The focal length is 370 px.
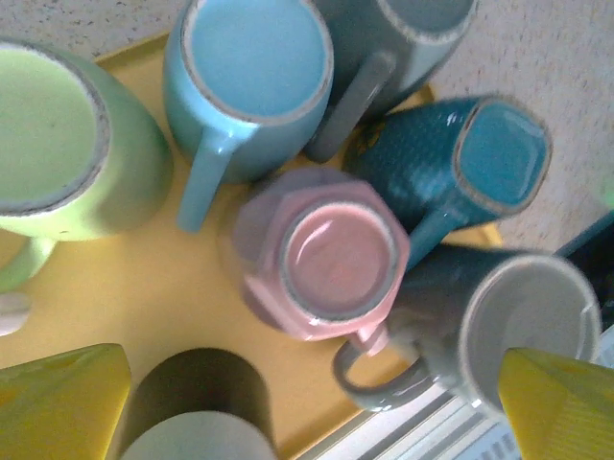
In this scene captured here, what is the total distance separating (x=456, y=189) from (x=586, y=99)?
0.792 feet

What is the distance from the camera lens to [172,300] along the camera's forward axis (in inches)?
9.01

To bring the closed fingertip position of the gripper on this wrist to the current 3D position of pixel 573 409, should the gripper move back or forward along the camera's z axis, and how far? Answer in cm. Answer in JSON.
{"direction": "back", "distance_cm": 2.5}

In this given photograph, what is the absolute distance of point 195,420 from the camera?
161 millimetres

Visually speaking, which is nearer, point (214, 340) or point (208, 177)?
point (208, 177)

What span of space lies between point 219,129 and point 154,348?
152mm

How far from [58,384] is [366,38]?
16.3cm

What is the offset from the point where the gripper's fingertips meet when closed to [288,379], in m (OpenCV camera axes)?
(-0.014, 0.066, 0.155)

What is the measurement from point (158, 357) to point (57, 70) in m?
0.170

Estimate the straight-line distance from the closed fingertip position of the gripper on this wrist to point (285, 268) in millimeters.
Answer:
46

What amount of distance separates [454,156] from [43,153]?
15.5cm

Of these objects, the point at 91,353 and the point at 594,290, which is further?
the point at 594,290

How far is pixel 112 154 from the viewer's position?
0.420 ft

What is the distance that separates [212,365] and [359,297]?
11.8cm

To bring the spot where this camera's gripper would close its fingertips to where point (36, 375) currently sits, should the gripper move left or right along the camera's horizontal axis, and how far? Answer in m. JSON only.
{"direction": "left", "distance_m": 0.054}

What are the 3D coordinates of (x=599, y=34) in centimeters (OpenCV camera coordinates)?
(24.5, -16.4, 31.1)

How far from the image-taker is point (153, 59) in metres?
0.221

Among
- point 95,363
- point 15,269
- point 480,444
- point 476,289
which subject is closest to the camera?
point 95,363

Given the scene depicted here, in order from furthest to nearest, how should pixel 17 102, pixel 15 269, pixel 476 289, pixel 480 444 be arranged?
pixel 480 444 > pixel 15 269 > pixel 476 289 > pixel 17 102

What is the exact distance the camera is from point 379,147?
0.685ft

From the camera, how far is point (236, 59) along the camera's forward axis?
136 millimetres

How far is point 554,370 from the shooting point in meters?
0.075

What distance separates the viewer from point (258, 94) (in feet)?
0.453

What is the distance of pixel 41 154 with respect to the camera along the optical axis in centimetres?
12.1

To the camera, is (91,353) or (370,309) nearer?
(91,353)

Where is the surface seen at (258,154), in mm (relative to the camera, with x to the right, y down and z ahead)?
(-21, -32, 162)

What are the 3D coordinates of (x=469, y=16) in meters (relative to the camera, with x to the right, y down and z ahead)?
(0.071, -0.093, 0.161)
